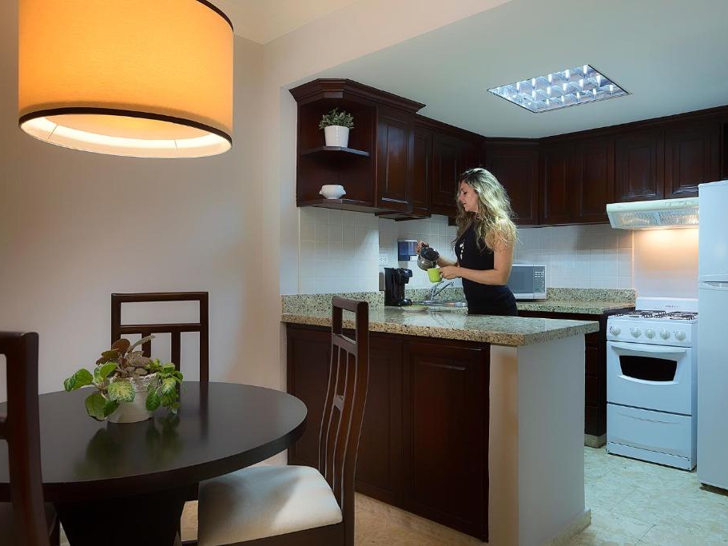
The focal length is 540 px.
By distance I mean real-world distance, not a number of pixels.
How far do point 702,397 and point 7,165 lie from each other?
11.8ft

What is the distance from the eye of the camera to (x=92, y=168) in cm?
256

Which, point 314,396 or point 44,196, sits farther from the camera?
point 314,396

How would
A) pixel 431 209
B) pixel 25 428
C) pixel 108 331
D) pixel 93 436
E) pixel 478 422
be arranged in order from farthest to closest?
1. pixel 431 209
2. pixel 108 331
3. pixel 478 422
4. pixel 93 436
5. pixel 25 428

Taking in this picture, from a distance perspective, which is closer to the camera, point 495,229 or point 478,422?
point 478,422

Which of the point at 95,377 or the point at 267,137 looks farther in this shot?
the point at 267,137

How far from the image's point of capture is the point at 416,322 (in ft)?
8.17

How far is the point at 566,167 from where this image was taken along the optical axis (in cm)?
434

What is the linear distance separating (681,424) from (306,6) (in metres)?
3.28

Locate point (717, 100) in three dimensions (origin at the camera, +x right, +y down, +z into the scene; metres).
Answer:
(2.25, -1.10, 3.40)

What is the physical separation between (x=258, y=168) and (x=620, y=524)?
8.81ft

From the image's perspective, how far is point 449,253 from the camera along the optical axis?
4645 millimetres

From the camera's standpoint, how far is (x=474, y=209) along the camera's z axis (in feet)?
9.40

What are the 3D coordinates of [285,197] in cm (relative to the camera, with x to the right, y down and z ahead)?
(-46, -44, 319)

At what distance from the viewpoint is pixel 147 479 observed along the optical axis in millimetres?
1108

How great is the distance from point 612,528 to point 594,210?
2471 millimetres

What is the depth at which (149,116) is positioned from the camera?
1215 mm

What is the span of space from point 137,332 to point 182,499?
0.76 metres

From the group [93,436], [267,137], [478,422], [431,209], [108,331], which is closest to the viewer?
[93,436]

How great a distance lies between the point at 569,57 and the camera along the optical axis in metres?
2.70

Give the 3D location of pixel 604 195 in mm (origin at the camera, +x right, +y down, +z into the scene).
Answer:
(1844, -594, 4107)

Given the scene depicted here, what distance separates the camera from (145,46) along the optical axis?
122 centimetres

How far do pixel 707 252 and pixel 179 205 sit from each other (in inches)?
113
